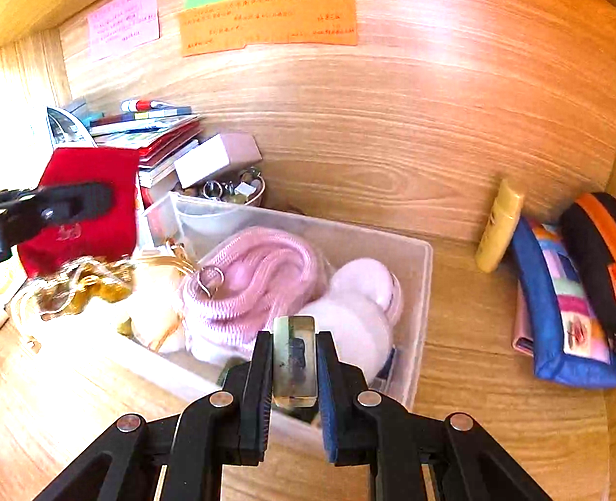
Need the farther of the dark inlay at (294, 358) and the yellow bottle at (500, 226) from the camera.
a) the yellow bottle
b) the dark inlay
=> a)
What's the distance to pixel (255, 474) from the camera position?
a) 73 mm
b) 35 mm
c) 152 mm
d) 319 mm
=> c)
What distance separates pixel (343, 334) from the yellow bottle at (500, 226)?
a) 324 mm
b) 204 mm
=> b)
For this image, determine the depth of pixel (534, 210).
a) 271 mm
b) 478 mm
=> a)
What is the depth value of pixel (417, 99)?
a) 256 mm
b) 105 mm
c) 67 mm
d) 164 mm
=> a)
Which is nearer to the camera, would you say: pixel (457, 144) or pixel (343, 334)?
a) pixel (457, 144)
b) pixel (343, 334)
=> b)
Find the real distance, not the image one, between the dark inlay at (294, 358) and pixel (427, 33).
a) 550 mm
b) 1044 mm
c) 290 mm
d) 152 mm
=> c)
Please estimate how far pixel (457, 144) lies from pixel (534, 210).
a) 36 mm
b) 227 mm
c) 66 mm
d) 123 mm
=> d)
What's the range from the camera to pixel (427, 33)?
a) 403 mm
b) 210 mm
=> b)
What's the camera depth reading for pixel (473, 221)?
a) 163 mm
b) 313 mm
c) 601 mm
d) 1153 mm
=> b)
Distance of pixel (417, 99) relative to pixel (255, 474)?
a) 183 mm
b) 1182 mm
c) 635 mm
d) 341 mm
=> d)
